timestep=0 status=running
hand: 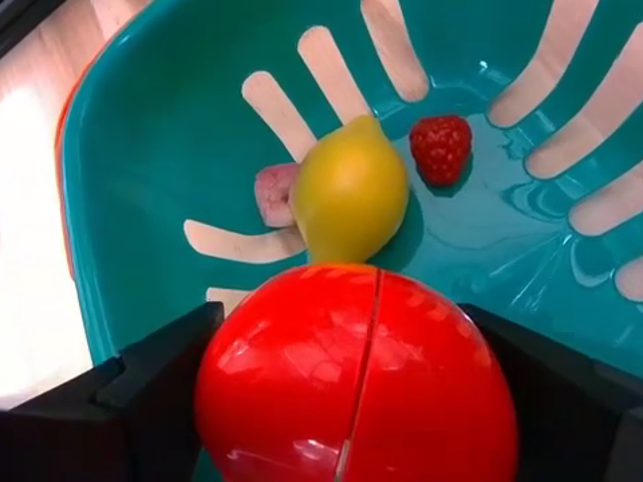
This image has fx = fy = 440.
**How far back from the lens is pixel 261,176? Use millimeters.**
Approx. 173 millimeters

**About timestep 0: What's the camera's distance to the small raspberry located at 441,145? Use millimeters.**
Approx. 159 millimeters

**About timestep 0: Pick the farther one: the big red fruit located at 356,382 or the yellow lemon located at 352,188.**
The yellow lemon

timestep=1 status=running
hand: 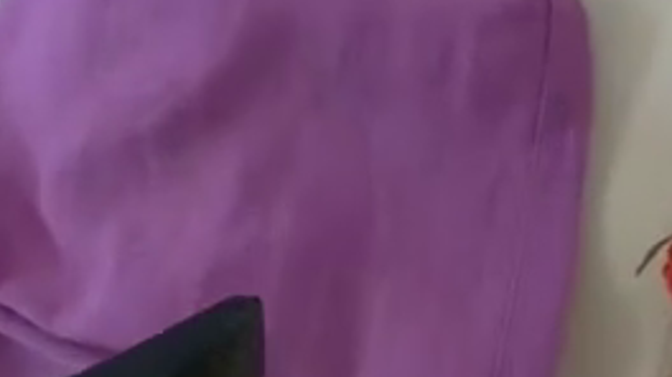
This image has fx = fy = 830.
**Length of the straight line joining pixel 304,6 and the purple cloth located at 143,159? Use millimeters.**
Approx. 57 millimeters

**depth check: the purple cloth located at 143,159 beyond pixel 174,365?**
Yes

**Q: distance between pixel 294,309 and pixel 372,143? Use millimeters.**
Approx. 45 millimeters

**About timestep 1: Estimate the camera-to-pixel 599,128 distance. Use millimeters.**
Approx. 200 millimeters

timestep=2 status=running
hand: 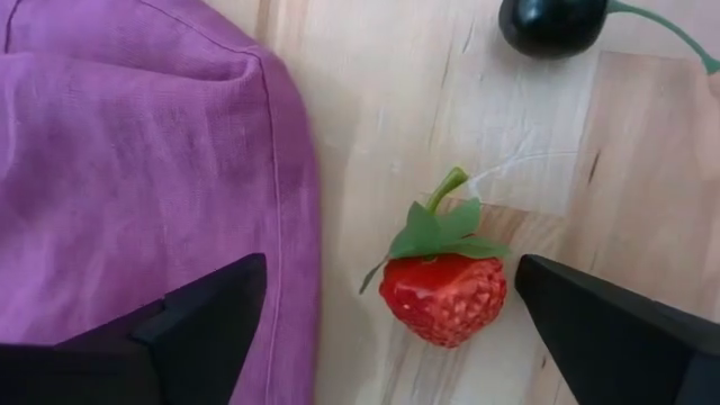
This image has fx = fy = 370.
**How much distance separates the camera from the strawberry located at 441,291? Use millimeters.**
Approx. 95 millimeters

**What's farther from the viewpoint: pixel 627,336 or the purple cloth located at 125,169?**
The purple cloth located at 125,169

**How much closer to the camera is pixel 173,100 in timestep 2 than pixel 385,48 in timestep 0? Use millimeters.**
57 millimeters

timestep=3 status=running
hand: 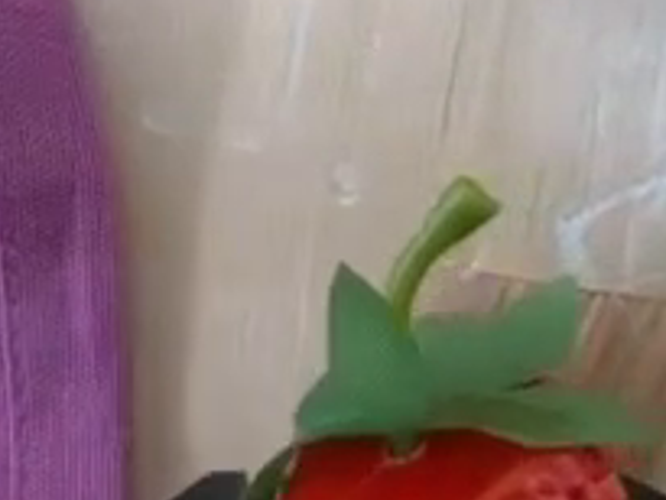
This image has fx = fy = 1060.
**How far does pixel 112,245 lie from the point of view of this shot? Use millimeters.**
Approx. 116 millimeters

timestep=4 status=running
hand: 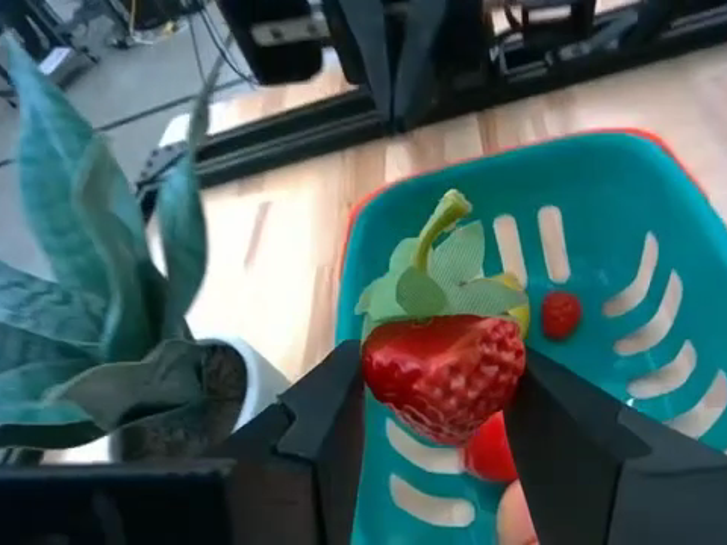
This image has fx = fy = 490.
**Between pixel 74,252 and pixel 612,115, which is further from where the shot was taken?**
Pixel 612,115

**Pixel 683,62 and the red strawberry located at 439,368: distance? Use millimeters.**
Approx. 448 millimeters

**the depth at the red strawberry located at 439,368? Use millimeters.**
Approx. 88 millimeters

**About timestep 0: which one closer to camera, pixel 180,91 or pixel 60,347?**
Pixel 180,91

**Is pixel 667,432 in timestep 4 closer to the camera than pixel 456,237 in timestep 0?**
Yes

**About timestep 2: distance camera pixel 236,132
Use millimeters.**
Approx. 110 millimeters

